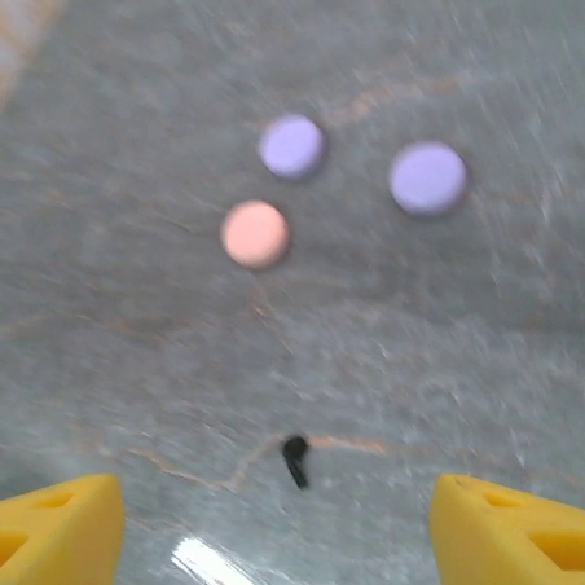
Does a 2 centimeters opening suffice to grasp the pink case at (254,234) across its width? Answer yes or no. No
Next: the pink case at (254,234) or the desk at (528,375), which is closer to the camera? desk
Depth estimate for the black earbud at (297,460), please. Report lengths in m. 0.322
